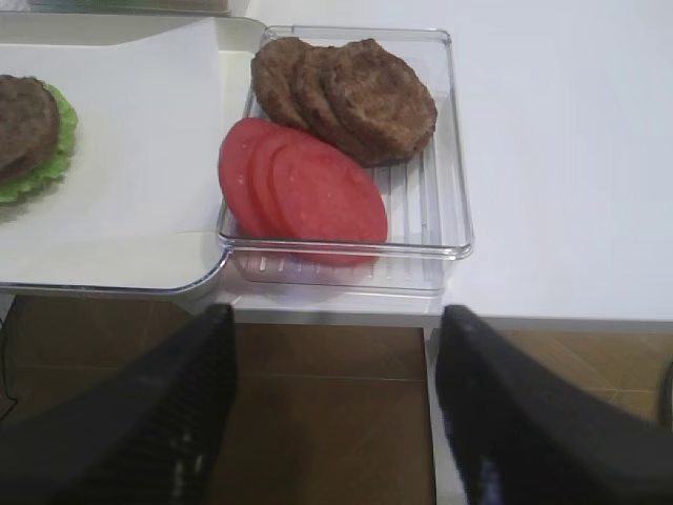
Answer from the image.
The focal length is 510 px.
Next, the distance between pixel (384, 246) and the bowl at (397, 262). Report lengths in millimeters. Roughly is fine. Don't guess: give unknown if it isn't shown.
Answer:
unknown
At which pixel can you see any bin, and how far away, in millimeters? Don't guess: give unknown if it isn't shown.
Answer:
(447, 158), 357 mm
